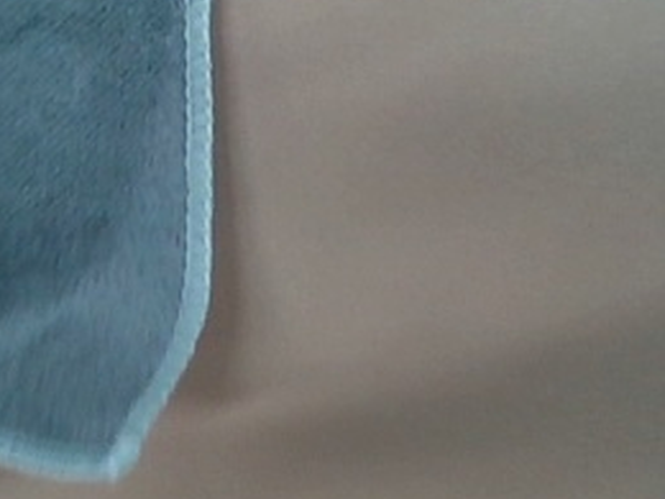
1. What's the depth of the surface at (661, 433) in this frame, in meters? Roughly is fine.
0.24 m
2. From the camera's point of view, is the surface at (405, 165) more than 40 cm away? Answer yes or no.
no
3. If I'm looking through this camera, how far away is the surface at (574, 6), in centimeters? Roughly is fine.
22 cm
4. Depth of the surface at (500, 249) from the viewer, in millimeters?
227 mm
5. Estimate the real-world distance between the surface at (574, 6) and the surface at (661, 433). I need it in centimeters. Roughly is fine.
10 cm
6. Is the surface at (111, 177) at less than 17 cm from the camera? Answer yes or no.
no
